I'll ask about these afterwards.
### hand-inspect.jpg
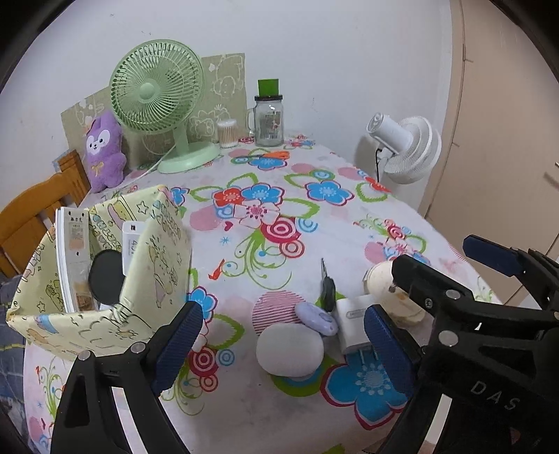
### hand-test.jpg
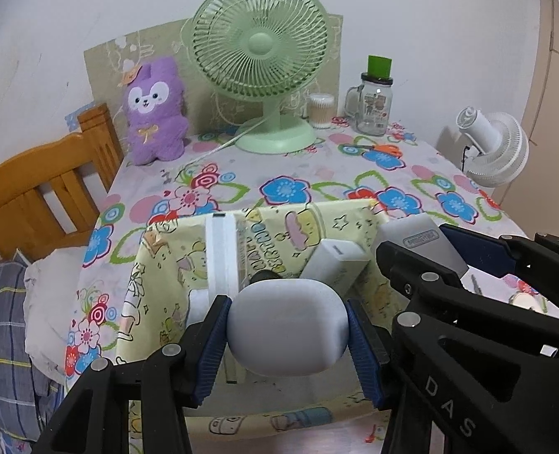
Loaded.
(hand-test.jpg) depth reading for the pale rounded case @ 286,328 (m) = 0.10
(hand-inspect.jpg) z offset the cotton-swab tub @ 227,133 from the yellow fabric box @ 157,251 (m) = 0.37
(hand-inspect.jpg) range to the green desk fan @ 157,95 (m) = 0.28
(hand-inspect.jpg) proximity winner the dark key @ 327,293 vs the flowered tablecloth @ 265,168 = dark key
